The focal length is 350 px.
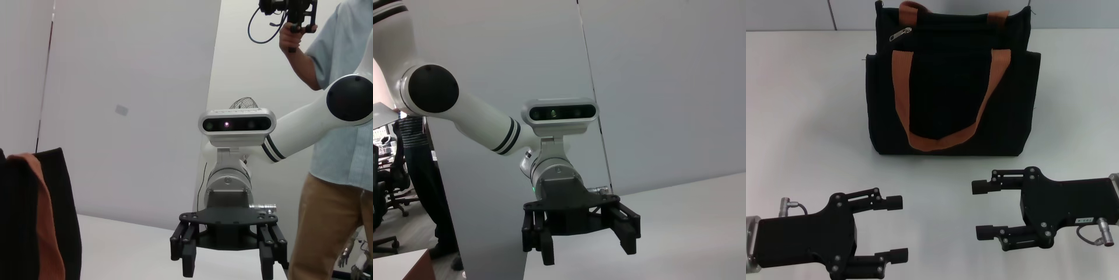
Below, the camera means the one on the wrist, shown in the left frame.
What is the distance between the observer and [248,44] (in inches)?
78.28

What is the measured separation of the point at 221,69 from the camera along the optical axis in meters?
2.01

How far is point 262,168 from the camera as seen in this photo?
2087mm

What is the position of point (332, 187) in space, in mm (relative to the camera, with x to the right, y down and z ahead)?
(431, 130, 1026)

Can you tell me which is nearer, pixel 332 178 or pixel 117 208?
pixel 117 208

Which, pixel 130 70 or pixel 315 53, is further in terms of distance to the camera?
pixel 315 53

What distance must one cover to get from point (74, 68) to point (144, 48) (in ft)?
0.55

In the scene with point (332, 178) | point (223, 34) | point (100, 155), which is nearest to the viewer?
point (100, 155)

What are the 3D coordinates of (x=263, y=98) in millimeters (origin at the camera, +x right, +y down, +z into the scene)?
(454, -244, 2006)

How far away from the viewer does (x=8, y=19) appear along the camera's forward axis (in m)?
0.68

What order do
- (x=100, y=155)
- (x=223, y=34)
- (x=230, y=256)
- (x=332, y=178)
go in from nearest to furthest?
1. (x=230, y=256)
2. (x=100, y=155)
3. (x=332, y=178)
4. (x=223, y=34)

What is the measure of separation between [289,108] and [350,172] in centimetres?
107.1

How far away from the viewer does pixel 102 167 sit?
832 millimetres

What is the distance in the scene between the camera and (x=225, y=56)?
200.3 cm

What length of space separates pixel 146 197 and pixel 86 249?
0.678ft

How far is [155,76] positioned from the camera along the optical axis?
803 millimetres

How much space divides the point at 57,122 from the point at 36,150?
0.08 metres

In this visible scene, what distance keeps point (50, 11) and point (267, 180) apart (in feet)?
5.24

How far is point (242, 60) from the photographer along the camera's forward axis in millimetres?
1996

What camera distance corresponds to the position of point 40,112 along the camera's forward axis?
2.715 ft

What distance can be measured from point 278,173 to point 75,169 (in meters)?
1.49

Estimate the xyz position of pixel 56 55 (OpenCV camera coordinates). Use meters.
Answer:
(-0.290, -0.198, 0.822)
